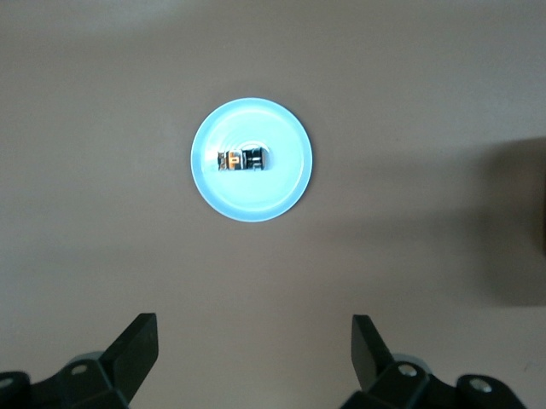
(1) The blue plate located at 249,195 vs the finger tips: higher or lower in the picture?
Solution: higher
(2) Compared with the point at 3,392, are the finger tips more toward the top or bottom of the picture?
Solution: top
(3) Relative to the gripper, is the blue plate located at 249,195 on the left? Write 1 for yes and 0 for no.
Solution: 1
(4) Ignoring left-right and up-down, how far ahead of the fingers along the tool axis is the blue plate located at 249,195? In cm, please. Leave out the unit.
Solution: 36.1
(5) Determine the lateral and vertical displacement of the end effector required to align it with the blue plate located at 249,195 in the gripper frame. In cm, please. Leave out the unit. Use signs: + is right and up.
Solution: -3.1, 5.1
